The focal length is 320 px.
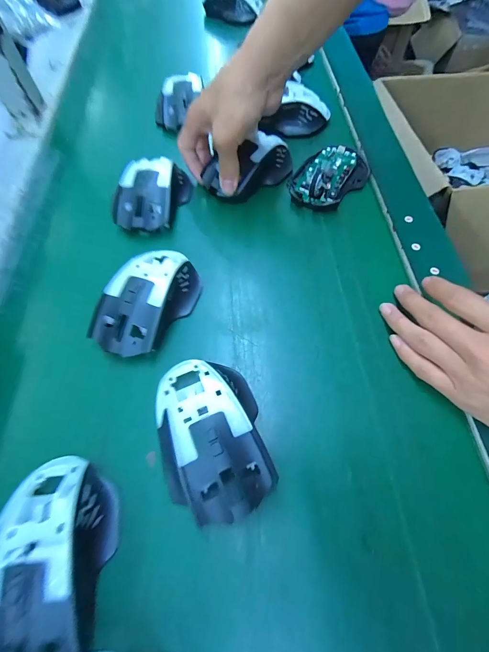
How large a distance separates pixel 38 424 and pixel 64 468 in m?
0.177

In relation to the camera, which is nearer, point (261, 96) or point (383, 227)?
point (261, 96)

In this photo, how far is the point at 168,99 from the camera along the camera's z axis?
0.411 metres

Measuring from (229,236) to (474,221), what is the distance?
0.443m

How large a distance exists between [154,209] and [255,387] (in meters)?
0.211

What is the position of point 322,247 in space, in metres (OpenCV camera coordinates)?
(0.081, -0.082, 0.327)

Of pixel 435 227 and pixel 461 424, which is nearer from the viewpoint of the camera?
pixel 461 424

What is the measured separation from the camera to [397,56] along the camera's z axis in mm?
1130

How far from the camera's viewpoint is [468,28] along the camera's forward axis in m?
1.440

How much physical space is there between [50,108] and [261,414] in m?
0.517

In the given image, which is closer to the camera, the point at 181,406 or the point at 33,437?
the point at 181,406

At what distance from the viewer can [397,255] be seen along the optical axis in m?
0.319

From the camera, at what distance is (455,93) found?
71.0 cm

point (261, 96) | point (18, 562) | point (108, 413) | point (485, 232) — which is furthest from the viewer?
point (485, 232)

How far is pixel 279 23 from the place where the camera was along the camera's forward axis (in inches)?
9.48

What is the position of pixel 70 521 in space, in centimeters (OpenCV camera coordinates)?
(-10.4, 11.7, 18.9)

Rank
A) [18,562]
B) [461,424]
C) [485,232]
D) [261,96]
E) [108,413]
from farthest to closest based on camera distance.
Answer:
[485,232] > [108,413] > [261,96] > [461,424] > [18,562]

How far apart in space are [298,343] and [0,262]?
30.7cm

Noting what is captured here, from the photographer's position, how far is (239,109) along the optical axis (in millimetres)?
272

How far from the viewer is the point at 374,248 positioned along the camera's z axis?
0.325m

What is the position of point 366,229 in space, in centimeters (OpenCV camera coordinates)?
(13.0, -10.3, 33.4)

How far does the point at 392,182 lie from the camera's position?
0.363 meters

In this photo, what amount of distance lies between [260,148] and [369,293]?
0.654ft
